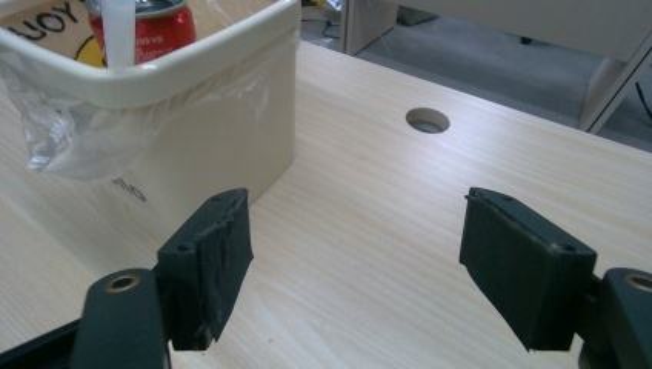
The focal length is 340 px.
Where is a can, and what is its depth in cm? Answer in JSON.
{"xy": [163, 16], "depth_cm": 18.4}
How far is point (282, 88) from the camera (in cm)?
25.3
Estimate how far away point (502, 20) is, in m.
1.30
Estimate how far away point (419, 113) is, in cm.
39.6
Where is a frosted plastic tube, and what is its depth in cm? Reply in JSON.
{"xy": [116, 31], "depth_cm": 14.0}
